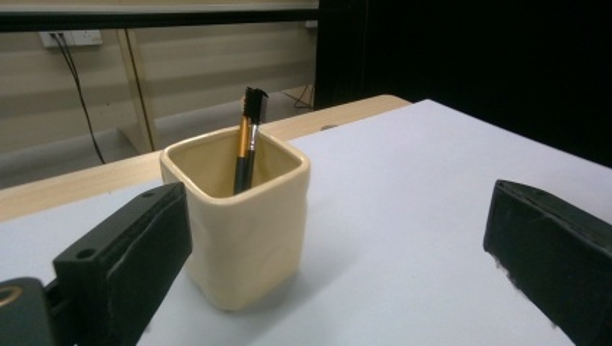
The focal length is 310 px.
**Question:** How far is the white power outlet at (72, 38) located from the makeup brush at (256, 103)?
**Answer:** approx. 1203 mm

